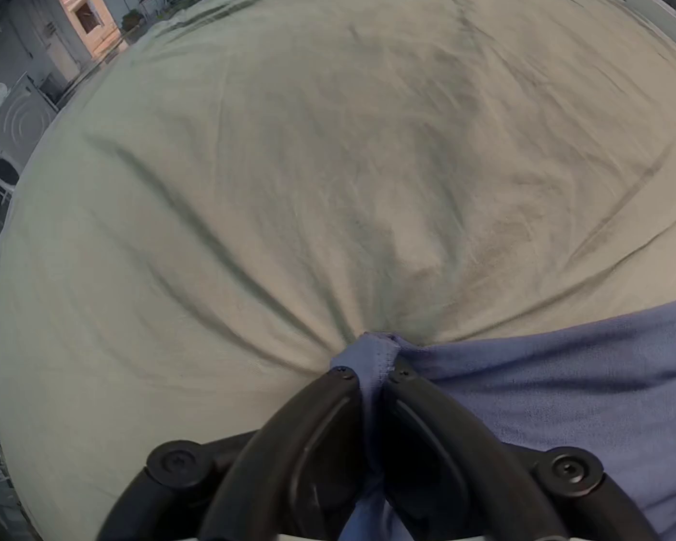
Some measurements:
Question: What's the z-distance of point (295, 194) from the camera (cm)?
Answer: 11.9 cm.

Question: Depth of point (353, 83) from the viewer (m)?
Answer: 0.134 m.

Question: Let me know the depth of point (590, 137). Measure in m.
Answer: 0.092 m.

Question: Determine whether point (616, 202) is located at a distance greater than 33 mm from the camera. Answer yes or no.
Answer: Yes.

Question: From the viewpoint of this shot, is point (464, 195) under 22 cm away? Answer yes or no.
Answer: Yes.

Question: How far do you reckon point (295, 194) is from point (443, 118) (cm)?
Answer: 8.2 cm.

